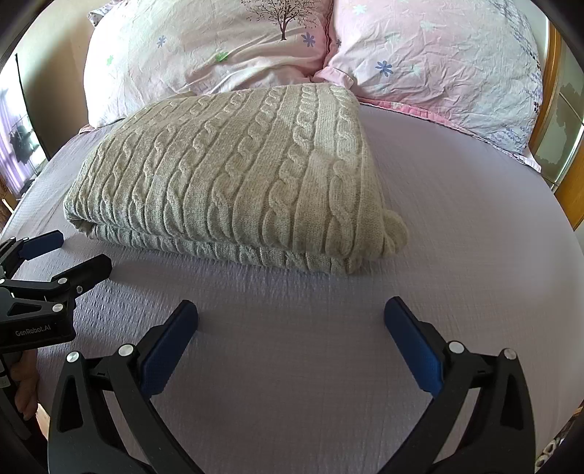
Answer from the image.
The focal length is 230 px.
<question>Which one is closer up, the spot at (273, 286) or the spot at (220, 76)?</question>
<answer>The spot at (273, 286)</answer>
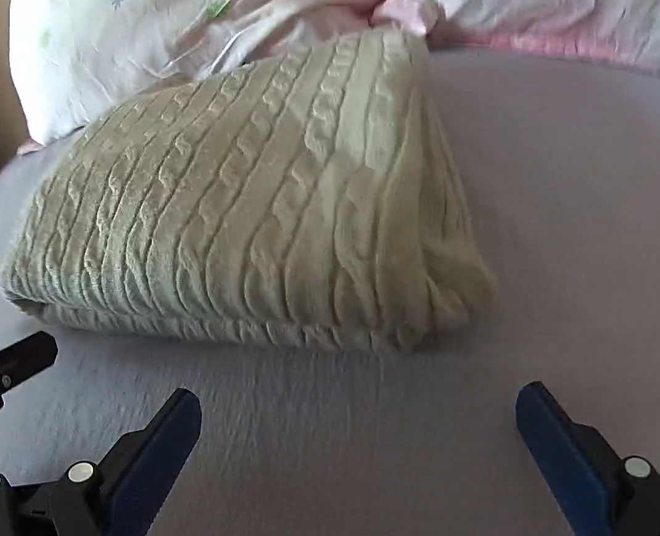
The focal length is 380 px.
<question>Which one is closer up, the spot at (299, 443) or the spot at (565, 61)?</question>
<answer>The spot at (299, 443)</answer>
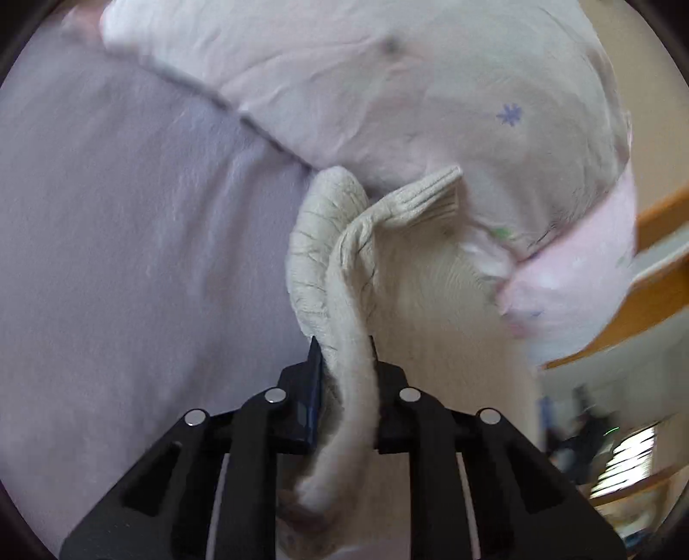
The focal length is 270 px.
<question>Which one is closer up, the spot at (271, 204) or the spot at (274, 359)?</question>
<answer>The spot at (274, 359)</answer>
